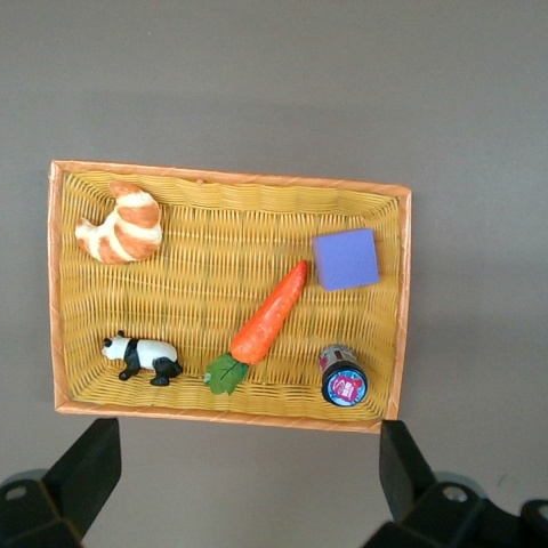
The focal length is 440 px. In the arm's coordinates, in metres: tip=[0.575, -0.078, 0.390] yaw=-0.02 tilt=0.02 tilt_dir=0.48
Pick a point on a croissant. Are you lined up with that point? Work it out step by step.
Croissant: at (130, 234)
Spot straight below the gripper: (264, 307)
Gap right in the picture ~ -0.148 m
Gap up in the picture ~ 0.088 m
Picture right, in the arm's axes = (cos(yaw), sin(yaw)) = (cos(-0.02), sin(-0.02)) = (1.000, -0.020)
Picture up, in the arm's axes = (-sin(yaw), cos(yaw)) = (0.020, 1.000)
Move = gap right * picture right + gap up * picture up = -0.148 * (1.000, -0.020) + 0.088 * (0.020, 1.000) = (-0.146, 0.091) m
Target = tip + move = (0.575, -0.078) + (-0.146, 0.091) = (0.429, 0.013) m
Length of the move = sqrt((-0.146)**2 + 0.091**2) = 0.172 m
Lined up (within 0.02 m)? 0.172 >= 0.02, so no
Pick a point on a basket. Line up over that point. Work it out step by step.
Basket: at (236, 228)
Spot straight below the gripper: (264, 307)
Gap right in the picture ~ -0.033 m
Gap up in the picture ~ 0.094 m
Picture right, in the arm's axes = (cos(yaw), sin(yaw)) = (cos(-0.02), sin(-0.02)) = (1.000, -0.020)
Picture up, in the arm's axes = (-sin(yaw), cos(yaw)) = (0.020, 1.000)
Move = gap right * picture right + gap up * picture up = -0.033 * (1.000, -0.020) + 0.094 * (0.020, 1.000) = (-0.031, 0.095) m
Target = tip + move = (0.575, -0.078) + (-0.031, 0.095) = (0.544, 0.017) m
Length of the move = sqrt((-0.031)**2 + 0.095**2) = 0.100 m
Lined up to begin with (within 0.02 m)? 0.100 >= 0.02, so no
